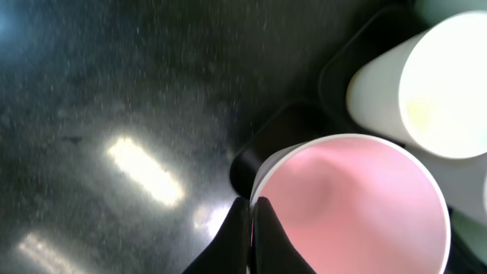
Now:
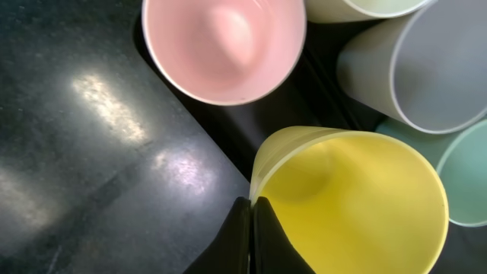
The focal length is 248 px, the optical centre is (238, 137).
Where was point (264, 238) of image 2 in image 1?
on the gripper
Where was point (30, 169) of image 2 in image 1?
out of view
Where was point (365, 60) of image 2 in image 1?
[448, 172]
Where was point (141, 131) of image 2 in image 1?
hidden
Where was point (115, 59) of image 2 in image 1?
[199, 186]
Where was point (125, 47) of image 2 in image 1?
[207, 174]
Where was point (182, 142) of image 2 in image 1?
hidden
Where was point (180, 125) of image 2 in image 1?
hidden
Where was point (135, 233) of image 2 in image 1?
out of view
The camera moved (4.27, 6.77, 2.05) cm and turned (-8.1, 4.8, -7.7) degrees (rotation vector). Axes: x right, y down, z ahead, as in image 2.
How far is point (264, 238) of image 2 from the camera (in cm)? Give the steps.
In image 1: it moves with the camera, so can't triangulate
Estimated depth ≈ 7.2 cm
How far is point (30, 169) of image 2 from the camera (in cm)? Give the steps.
In image 1: out of view, so can't triangulate
Estimated depth ≈ 20.6 cm
